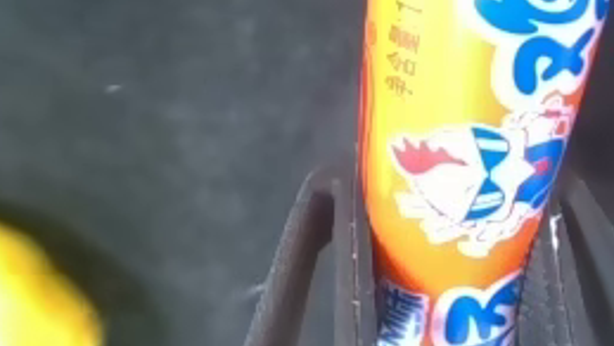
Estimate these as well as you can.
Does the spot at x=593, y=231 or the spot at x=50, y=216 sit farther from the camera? spot at x=50, y=216
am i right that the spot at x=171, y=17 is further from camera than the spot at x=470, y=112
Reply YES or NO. YES
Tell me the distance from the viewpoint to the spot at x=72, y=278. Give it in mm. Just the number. 188
